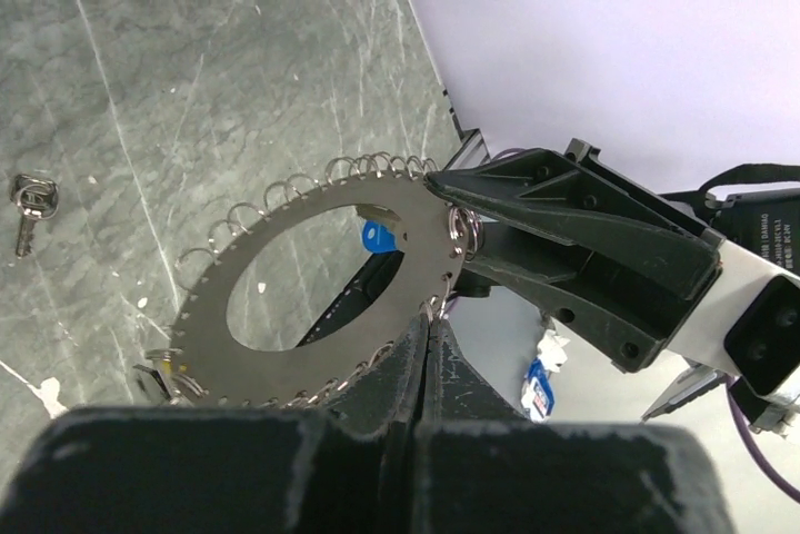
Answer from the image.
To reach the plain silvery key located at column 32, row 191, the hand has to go left.
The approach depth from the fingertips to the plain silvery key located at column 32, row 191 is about 5.9 in.
